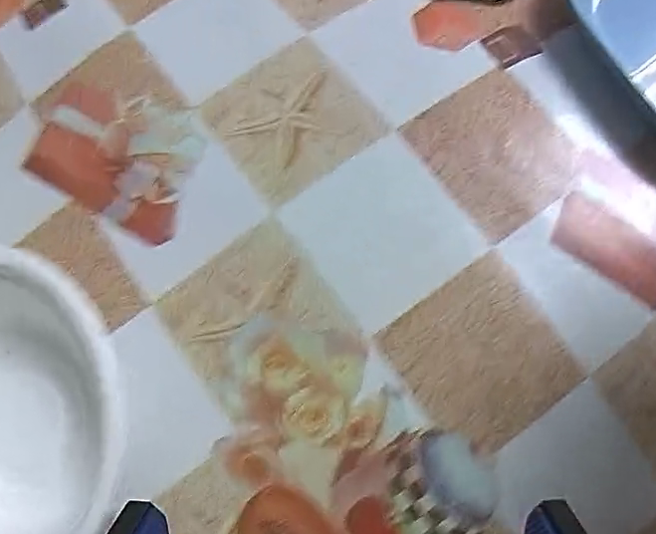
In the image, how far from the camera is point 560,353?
0.760 feet

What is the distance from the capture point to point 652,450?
0.217 metres

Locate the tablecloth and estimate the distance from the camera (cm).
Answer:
[340,233], 25.1 cm

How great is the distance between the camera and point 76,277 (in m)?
0.254

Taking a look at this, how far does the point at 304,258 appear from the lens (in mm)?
249

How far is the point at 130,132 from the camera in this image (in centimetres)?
27.2

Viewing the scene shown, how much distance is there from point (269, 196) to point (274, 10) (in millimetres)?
102

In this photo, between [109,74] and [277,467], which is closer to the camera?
[277,467]

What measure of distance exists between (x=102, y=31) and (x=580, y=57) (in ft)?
0.791

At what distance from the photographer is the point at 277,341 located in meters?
0.240

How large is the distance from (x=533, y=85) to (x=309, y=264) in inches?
5.26

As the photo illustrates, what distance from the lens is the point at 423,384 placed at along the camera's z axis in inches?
9.13

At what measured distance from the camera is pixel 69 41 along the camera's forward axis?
0.956ft

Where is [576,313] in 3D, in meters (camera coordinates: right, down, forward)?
(0.102, 0.017, 0.236)

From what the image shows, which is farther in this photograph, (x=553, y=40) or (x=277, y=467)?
(x=553, y=40)

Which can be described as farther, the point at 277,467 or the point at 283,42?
the point at 283,42

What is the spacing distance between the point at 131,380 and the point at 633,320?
21.0 centimetres

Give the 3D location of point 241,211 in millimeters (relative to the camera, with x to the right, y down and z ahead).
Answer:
(-36, -24, 257)
